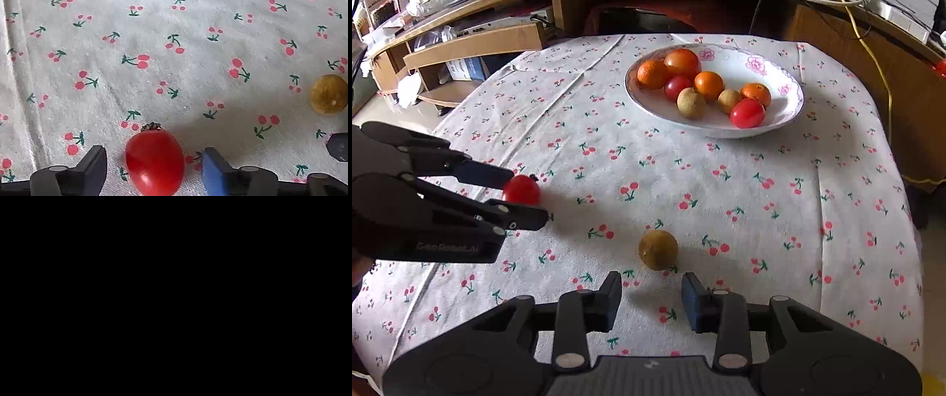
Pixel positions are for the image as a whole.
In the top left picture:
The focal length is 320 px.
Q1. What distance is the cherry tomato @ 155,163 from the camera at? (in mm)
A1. 136 millimetres.

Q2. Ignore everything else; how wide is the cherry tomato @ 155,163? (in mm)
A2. 27 millimetres.

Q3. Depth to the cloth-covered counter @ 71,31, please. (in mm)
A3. 226 millimetres.

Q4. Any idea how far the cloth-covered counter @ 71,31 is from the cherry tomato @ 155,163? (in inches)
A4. 5.1 inches.

